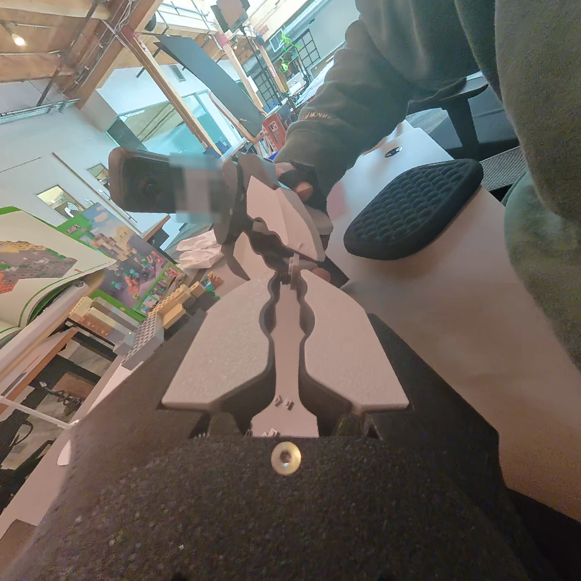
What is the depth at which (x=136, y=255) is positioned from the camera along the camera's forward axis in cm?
61.6

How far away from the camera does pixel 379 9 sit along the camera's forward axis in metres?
0.222

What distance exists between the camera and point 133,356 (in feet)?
0.897

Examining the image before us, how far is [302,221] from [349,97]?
20.2cm

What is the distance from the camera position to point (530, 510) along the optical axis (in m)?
0.111

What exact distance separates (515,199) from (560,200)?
0.081 m

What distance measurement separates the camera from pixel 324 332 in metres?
0.086

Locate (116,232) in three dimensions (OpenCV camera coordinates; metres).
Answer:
(-0.425, -0.142, 0.596)

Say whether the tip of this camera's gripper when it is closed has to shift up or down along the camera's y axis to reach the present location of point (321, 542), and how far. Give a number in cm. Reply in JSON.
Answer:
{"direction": "down", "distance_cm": 5.0}

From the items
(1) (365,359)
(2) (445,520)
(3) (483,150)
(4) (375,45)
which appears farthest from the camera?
(3) (483,150)

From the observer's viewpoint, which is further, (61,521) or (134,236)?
(134,236)

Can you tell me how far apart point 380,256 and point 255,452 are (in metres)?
0.285

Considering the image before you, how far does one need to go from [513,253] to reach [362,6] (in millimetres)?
271

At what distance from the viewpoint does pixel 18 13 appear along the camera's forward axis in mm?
3123

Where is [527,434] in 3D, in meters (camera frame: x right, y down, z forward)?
(0.133, 0.081, 0.137)

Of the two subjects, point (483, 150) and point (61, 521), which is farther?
point (483, 150)

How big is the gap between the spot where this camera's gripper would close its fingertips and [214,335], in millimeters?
69

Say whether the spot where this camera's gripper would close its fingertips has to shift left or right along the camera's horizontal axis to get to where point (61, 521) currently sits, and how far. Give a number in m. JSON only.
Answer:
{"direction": "left", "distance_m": 0.040}

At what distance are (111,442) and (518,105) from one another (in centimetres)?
28.2

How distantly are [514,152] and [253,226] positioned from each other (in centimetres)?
41.9

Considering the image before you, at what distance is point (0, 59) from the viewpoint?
3463 mm

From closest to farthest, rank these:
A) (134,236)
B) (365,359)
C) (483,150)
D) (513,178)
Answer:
(365,359) → (513,178) → (134,236) → (483,150)

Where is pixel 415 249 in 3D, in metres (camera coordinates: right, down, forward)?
(0.142, -0.047, 0.275)

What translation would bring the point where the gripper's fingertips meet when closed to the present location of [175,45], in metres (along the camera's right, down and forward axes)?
(-0.427, -0.905, 0.767)

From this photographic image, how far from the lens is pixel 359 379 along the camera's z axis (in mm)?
69

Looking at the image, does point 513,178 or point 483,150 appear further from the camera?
point 483,150

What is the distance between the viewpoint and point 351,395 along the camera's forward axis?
0.065 meters
